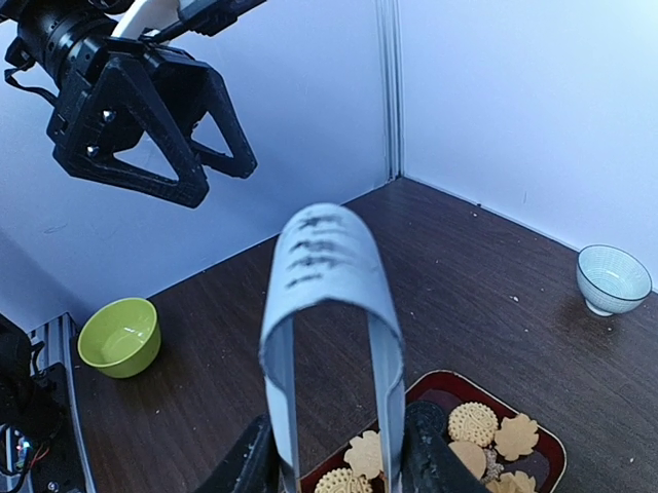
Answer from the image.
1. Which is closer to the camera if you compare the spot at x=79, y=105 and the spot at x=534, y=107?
spot at x=79, y=105
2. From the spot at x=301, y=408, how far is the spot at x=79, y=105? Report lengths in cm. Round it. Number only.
31
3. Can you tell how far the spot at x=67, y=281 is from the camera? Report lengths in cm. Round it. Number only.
43
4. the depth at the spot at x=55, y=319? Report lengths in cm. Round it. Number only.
44
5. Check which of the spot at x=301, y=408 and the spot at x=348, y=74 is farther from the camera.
spot at x=348, y=74
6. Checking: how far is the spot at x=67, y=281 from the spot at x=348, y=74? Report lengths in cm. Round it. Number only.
61
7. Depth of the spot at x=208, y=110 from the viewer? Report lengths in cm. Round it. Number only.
21
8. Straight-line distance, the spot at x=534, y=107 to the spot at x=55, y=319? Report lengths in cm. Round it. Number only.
85
